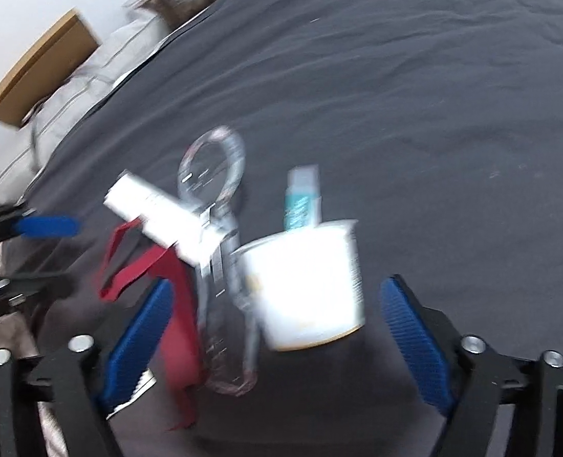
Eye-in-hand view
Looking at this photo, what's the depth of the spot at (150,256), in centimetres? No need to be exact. 24 centimetres
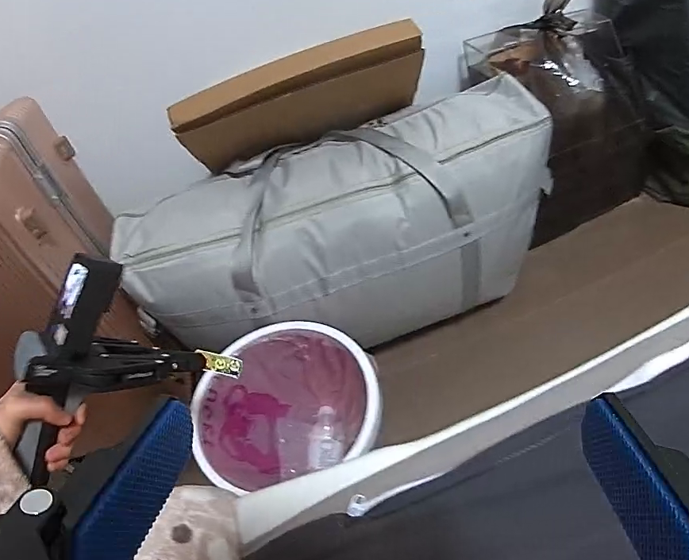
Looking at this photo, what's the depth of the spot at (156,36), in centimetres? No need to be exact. 70 centimetres
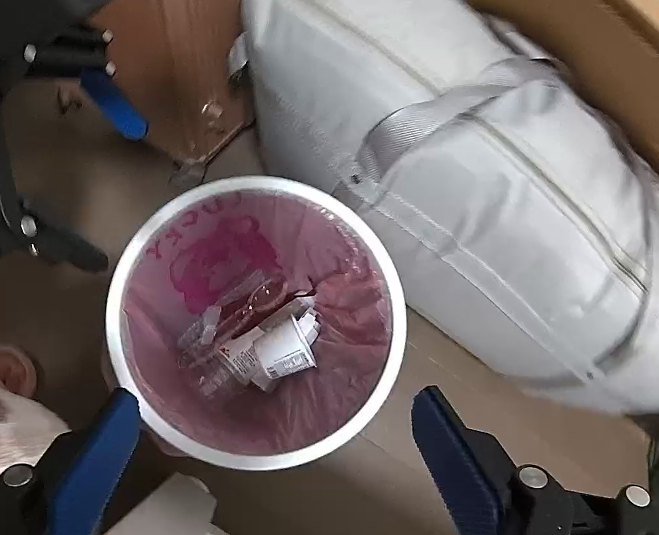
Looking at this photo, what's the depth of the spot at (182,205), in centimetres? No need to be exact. 36 centimetres
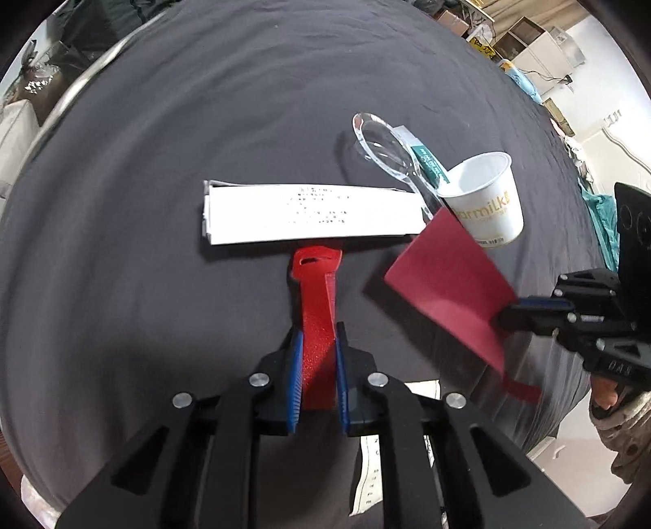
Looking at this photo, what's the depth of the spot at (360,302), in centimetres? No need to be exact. 13 centimetres
